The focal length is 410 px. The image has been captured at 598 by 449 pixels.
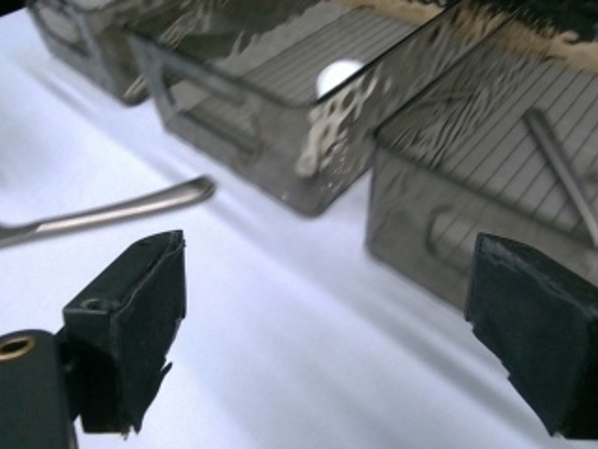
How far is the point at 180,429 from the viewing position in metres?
0.168

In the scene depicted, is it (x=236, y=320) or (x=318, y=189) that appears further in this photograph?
(x=318, y=189)

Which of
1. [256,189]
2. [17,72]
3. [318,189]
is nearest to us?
[318,189]

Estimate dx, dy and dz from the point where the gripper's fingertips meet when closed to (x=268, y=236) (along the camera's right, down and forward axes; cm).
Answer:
(-2.3, 0.0, 11.7)

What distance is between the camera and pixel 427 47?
229 millimetres

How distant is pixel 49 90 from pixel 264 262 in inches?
10.92

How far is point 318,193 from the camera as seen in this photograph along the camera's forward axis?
8.83 inches

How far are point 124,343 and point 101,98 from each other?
33.0 cm

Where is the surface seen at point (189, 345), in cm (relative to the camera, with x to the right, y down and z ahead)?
(-5.2, 5.7, 19.2)

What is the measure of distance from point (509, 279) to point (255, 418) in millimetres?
126

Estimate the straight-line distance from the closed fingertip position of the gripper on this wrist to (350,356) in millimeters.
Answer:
90

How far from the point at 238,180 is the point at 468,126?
0.493 feet

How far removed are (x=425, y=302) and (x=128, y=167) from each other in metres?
0.210

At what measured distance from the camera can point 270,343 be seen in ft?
0.621

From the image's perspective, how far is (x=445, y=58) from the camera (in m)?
0.257

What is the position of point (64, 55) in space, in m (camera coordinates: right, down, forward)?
(-0.213, -0.154, 0.360)

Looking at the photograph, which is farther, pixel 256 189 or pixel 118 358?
pixel 256 189

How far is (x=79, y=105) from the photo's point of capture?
12.99 inches

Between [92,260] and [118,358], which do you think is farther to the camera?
[92,260]

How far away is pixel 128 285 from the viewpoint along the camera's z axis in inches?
2.72

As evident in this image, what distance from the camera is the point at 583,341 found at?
0.066 m

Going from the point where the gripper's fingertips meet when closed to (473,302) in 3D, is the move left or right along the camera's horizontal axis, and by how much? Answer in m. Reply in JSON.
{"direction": "right", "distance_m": 0.036}

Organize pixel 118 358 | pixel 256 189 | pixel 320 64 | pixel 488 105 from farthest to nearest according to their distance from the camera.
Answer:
pixel 320 64, pixel 488 105, pixel 256 189, pixel 118 358

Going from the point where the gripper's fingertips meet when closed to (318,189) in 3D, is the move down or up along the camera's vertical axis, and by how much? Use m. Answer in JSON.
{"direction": "up", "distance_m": 0.025}

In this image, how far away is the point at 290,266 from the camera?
8.50 inches

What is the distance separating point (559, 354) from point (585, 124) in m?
0.265

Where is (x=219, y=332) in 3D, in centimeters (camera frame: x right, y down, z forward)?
(-3.8, 5.2, 19.5)
